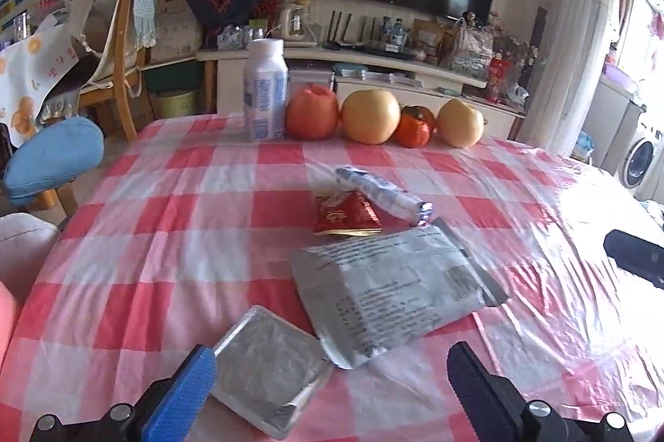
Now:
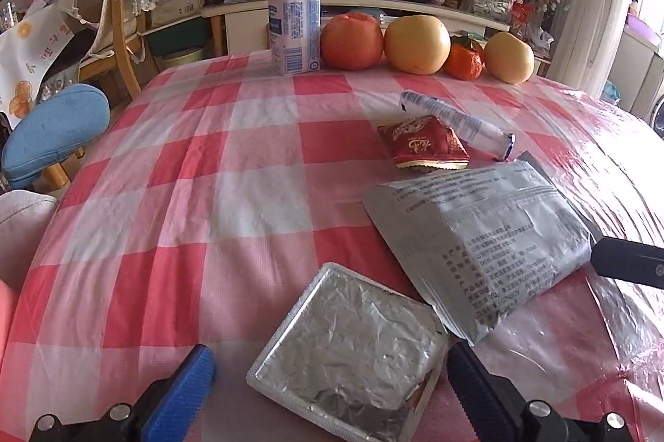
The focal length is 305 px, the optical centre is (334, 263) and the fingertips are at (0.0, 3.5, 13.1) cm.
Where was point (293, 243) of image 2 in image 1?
[233, 288]
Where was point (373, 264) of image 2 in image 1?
[286, 307]
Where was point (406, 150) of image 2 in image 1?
[325, 221]
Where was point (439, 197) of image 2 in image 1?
[342, 260]
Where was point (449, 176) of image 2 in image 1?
[355, 243]
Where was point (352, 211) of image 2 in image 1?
[279, 268]
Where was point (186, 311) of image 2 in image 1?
[155, 328]
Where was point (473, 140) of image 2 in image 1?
[391, 209]
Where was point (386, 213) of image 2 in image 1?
[301, 271]
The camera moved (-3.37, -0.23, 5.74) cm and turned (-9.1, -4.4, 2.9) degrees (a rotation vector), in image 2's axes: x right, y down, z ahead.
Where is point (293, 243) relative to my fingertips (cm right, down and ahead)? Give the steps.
In image 1: (233, 288)
Lens distortion: too large to triangulate
Depth ≈ 15.0 cm
Right of the camera = (x − centre x) × depth ÷ focal length = (293 − 334) × 15.0 ÷ 305 = -2.0 cm
Down from the camera = (y − centre y) × depth ÷ focal length = (243 − 263) × 15.0 ÷ 305 = -1.0 cm
Offset = (right, down, depth) − fingertips = (-2.0, -1.0, 15.0) − (0.0, 3.5, 13.1) = (-2.0, -4.5, 1.9) cm
Between the fingers? no
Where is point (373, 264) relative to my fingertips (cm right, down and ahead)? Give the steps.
In image 1: (286, 307)
Lens distortion: small
Corrected for the turn = (286, 307) rotated by (9.1, 4.4, -2.9) degrees = (311, 260)
Shift in x = 311 − 373 = -62 px
Pixels from centre = 311 − 334 = -23 px
Depth = (focal length × move right − pixels from centre × move ahead) ÷ shift = (305 × (-3.37) − (-23) × 5.74) ÷ (-62) = (-1027.85 − (-132.02)) ÷ (-62) = -895.83 ÷ (-62) = 14.4 cm
Right of the camera = (x − centre x) × depth ÷ focal length = (373 − 334) × 14.4 ÷ 305 = 1.8 cm
Down from the camera = (y − centre y) × depth ÷ focal length = (264 − 263) × 14.4 ÷ 305 = 0.0 cm
Offset = (right, down, depth) − fingertips = (1.8, 0.0, 14.4) − (0.0, 3.5, 13.1) = (1.8, -3.5, 1.3) cm
Between the fingers? no
